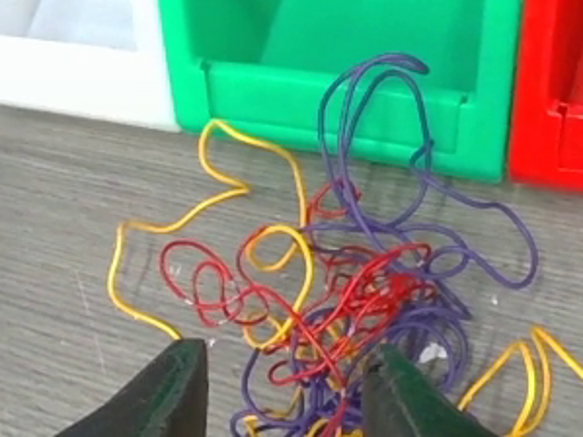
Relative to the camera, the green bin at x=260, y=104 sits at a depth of 11.7 in.
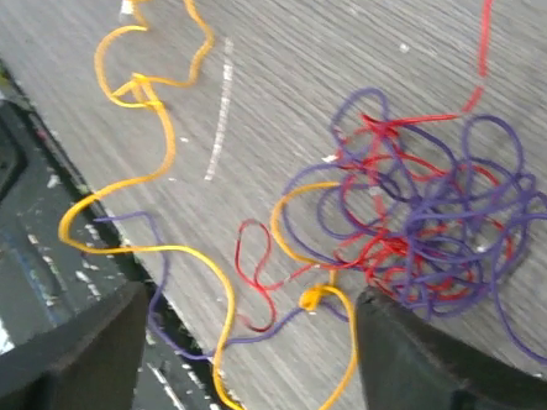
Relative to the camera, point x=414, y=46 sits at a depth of 9.4 in.
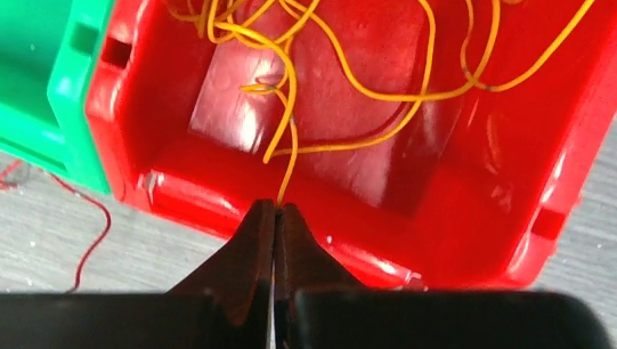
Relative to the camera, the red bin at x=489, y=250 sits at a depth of 5.4 in.
